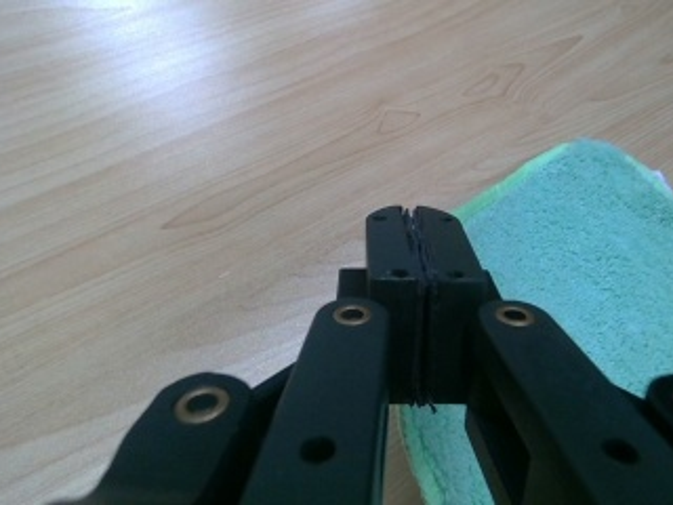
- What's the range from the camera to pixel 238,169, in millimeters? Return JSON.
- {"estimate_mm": 239}
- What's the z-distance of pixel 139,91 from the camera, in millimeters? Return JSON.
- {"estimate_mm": 262}
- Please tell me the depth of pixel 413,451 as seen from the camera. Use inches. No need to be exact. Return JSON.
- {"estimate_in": 7}
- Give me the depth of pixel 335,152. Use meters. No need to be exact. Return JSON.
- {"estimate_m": 0.25}
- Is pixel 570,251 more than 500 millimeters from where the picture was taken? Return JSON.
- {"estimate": false}
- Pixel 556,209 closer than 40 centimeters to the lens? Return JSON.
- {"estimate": true}
